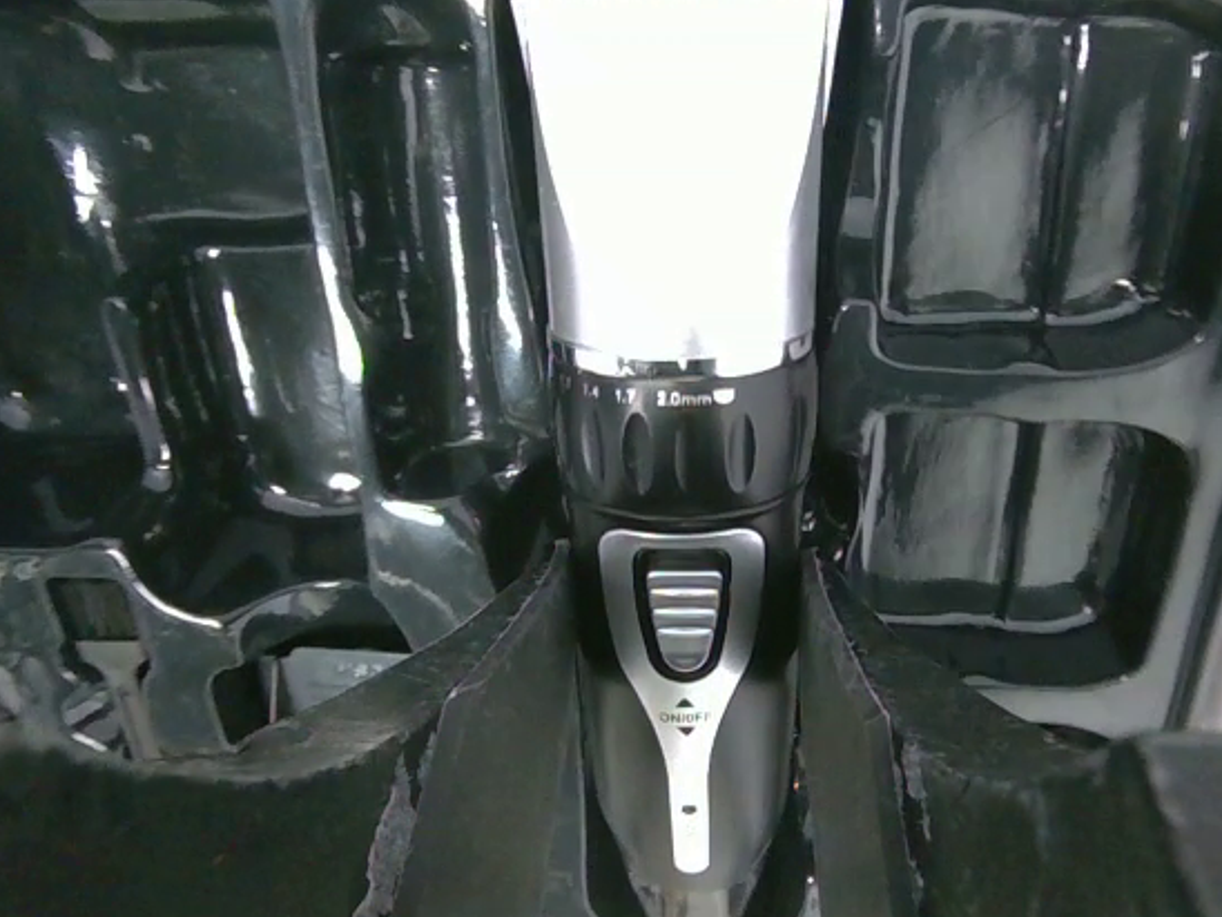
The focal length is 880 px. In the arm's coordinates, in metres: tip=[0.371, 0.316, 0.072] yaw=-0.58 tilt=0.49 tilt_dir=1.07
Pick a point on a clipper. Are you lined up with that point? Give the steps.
Clipper: at (679, 54)
Spot straight below the gripper: (685, 577)
Offset right in the image ≈ 0.001 m
Offset up in the image ≈ 0.080 m
Image right, in the arm's axes = (cos(yaw), sin(yaw)) = (cos(-0.58), sin(-0.58)) = (0.836, -0.548)
Image up, in the arm's axes = (-sin(yaw), cos(yaw)) = (0.548, 0.836)
Move = offset right × image right + offset up × image up = 0.001 × (0.836, -0.548) + 0.080 × (0.548, 0.836) = (0.045, 0.066) m
New position = tip + move = (0.371, 0.316) + (0.045, 0.066) = (0.416, 0.382) m
Distance to move = √(0.045² + 0.066²) = 0.080 m
Lined up (within 0.02 m)? 0.080 ≥ 0.02, so no
